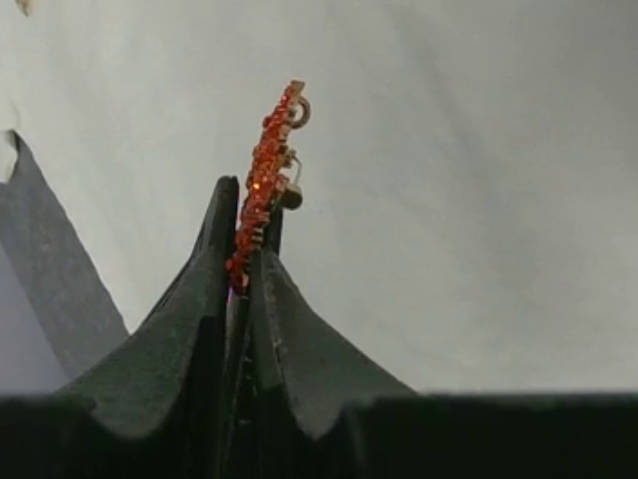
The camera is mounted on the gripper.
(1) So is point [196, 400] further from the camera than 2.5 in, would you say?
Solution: Yes.
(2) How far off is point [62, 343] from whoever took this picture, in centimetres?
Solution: 73.0 cm.
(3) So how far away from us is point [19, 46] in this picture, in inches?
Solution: 19.9 in.
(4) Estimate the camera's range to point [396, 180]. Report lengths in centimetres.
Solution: 30.1 cm.
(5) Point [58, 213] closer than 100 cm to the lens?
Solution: Yes.
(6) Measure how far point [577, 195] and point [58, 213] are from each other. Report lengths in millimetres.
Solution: 462 mm.
